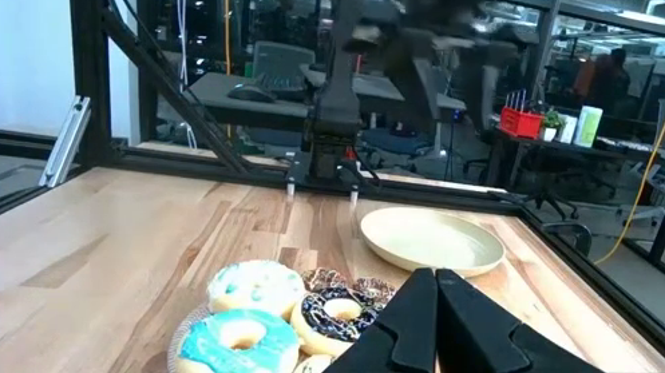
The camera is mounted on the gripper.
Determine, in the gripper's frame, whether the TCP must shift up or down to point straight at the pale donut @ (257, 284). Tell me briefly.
Shift down.
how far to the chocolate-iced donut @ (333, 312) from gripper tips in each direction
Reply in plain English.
6.3 centimetres to the left, 15.3 centimetres down and 21.7 centimetres forward from the fingertips.
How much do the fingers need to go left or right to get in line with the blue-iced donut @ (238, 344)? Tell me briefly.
Something like 12.6 centimetres to the left.
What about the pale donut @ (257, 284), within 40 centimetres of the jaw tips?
yes
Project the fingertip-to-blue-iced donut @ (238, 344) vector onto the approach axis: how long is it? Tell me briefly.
The blue-iced donut @ (238, 344) is 16.6 centimetres ahead.
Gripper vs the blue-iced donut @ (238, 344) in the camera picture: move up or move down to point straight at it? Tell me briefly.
Down.
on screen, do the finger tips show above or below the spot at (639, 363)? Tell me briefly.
In the picture, the finger tips are above the spot at (639, 363).
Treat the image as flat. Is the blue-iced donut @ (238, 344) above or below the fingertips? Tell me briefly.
The blue-iced donut @ (238, 344) appears below the fingertips in the image.
